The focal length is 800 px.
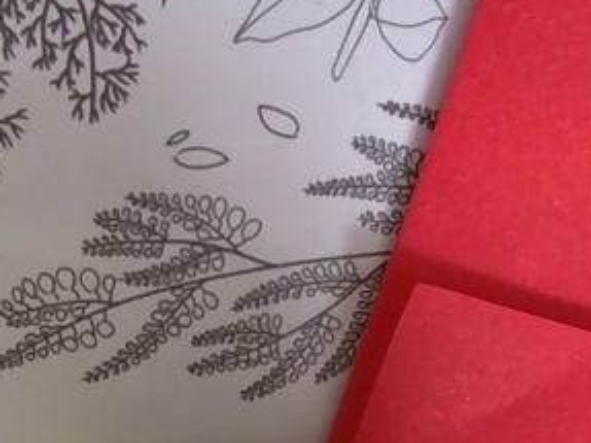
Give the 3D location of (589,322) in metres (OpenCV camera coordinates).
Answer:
(0.037, 0.013, 0.103)

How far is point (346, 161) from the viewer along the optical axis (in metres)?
0.099

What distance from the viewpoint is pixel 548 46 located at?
0.102m

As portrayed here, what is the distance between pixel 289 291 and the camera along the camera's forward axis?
98 millimetres

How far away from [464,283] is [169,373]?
0.037 metres

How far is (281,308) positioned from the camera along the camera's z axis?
9.8 cm

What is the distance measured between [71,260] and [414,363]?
0.042 m

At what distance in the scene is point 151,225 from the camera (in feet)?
0.305

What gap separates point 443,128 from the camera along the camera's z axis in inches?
3.94

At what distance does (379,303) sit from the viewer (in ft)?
0.328

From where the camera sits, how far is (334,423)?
10.0 cm

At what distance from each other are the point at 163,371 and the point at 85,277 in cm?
1.5

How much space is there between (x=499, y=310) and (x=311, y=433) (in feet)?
0.090

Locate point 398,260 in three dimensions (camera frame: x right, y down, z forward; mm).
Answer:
(12, 5, 100)

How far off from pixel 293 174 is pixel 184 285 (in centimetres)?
1.9

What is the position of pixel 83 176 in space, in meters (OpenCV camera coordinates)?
(-0.024, -0.005, 0.090)

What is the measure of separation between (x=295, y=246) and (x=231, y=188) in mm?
11

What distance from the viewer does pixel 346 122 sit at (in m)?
0.099
